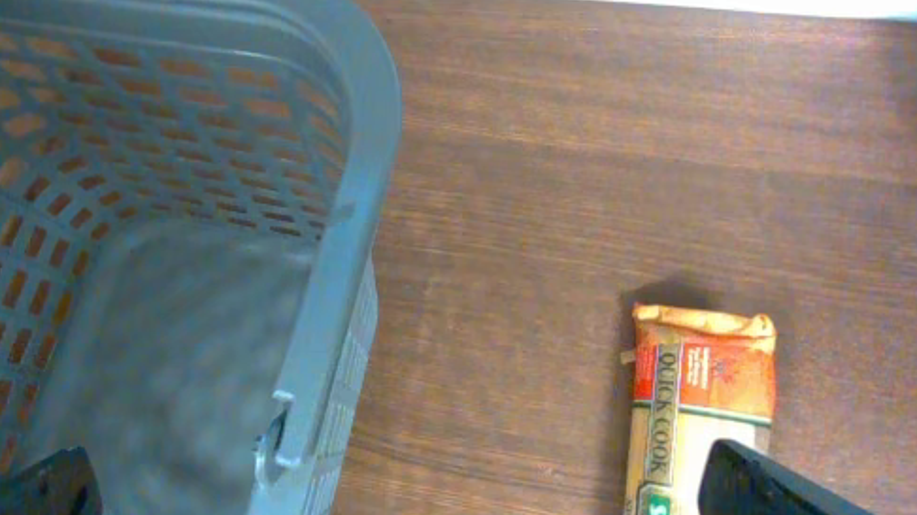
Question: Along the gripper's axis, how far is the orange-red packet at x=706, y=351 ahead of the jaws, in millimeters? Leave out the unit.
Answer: 271

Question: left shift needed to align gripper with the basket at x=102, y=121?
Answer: yes

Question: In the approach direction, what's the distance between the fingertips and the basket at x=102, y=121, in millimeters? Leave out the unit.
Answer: 285

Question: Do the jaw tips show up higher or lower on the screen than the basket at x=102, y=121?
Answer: lower

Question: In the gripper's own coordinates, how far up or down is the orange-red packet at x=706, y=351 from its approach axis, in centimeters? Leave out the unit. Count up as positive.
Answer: -16.2

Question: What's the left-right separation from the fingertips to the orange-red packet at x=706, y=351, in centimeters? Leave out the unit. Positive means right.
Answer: 20.3

